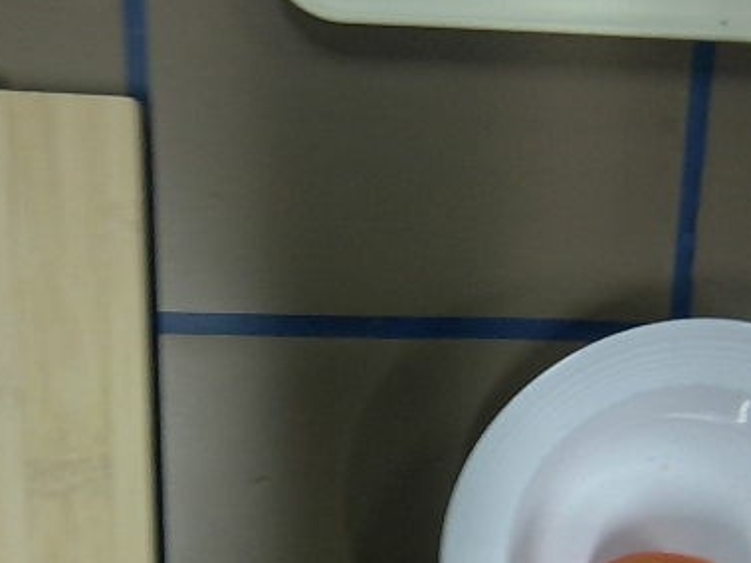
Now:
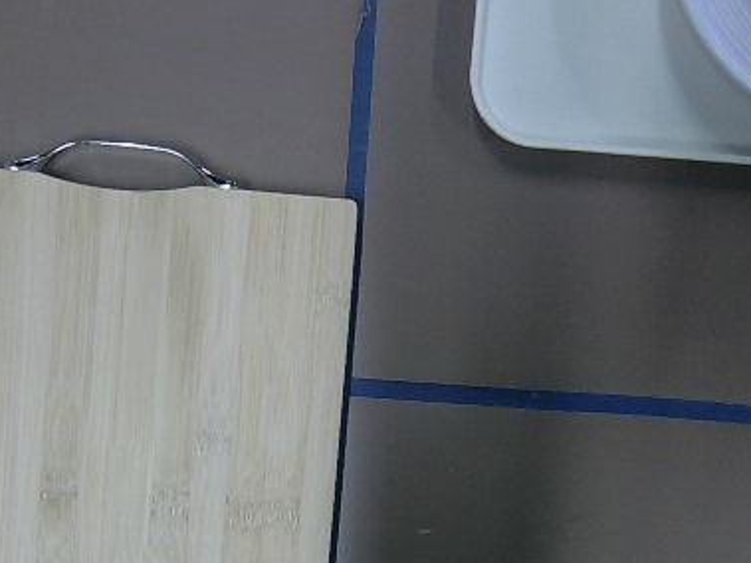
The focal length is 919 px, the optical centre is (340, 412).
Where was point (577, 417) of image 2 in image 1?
[424, 343]
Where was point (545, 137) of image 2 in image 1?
[364, 9]
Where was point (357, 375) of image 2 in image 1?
[164, 309]
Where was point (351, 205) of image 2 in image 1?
[130, 103]
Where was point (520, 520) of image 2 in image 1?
[366, 463]
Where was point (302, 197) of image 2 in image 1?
[72, 99]
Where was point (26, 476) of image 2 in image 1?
out of view
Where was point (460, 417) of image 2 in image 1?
[290, 351]
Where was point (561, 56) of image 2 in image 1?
out of view
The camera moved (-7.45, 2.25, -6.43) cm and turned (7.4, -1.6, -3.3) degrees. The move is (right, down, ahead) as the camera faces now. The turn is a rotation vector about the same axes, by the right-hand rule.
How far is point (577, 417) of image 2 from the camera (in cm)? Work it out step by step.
In image 1: (424, 343)
Lens distortion: small
With the camera's turn undone = (424, 343) rotated by (-7.4, 1.6, 3.3) degrees = (450, 467)
Shift in x = 450 − 577 = -127 px
Pixels from centre = 450 − 340 = 110 px
Depth = (focal length × move right − pixels from centre × move ahead) / shift = (919 × (-7.45) − 110 × (-6.43)) / (-127) = (-6846.55 − (-707.3)) / (-127) = -6139.25 / (-127) = 48.3 cm
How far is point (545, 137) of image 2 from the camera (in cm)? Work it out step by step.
In image 1: (364, 9)
Lens distortion: small
With the camera's turn undone = (364, 9) rotated by (-7.4, 1.6, 3.3) degrees = (407, 146)
Shift in x = 407 − 545 = -138 px
Pixels from centre = 407 − 340 = 67 px
Depth = (focal length × move right − pixels from centre × move ahead) / shift = (919 × (-7.45) − 67 × (-6.43)) / (-138) = (-6846.55 − (-430.81)) / (-138) = -6415.74 / (-138) = 46.5 cm
